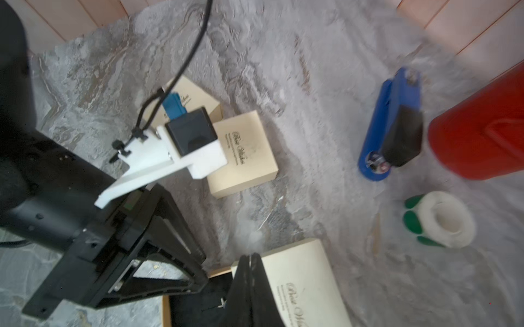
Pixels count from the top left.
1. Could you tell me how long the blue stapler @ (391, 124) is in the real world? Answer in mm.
152 mm.
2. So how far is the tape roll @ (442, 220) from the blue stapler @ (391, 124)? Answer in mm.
110 mm.
